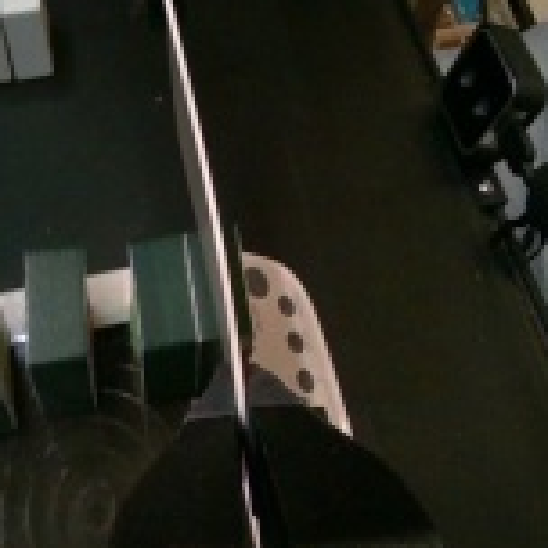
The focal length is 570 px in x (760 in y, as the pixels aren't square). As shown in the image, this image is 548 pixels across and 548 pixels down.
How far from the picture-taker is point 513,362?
308 millimetres

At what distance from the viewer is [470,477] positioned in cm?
27.6

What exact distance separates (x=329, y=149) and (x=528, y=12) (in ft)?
5.092

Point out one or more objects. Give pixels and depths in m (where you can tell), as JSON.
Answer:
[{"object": "blade", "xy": [200, 178]}, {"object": "sushi roll", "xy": [59, 329], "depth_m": 0.196}, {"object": "white cutting board", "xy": [41, 538], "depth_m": 0.202}]

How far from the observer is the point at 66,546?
20.3cm

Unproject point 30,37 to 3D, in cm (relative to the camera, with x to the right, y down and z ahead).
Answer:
(-13.4, -9.8, 30.6)

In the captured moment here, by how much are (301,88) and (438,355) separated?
148 millimetres

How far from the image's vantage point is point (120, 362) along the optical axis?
0.235 meters

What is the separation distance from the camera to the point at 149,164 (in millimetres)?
313

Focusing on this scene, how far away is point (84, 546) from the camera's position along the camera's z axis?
0.205 meters

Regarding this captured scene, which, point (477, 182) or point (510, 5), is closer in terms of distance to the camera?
point (477, 182)

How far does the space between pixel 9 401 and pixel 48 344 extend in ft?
0.095

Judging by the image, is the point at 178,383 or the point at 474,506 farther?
the point at 474,506

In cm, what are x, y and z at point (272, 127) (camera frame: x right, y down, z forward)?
(-0.2, -6.5, 34.0)

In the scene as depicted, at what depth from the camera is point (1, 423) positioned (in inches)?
8.02

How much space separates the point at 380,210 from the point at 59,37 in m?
0.206

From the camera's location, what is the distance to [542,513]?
277 mm
